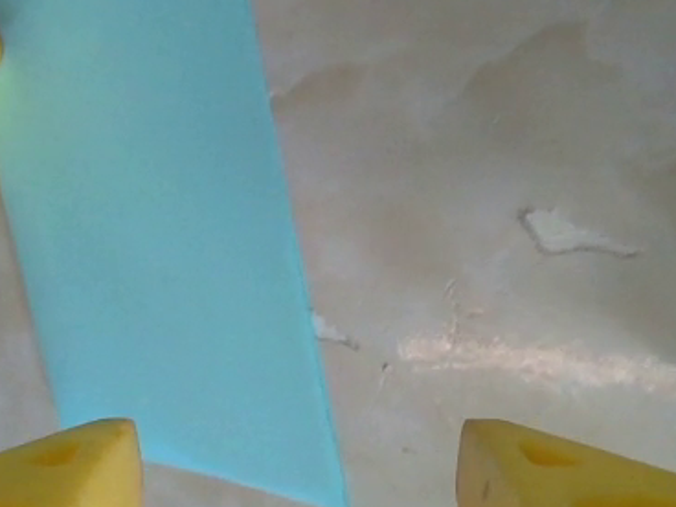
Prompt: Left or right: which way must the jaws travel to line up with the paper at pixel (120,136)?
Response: left

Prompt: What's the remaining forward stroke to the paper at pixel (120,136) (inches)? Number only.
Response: 3.3

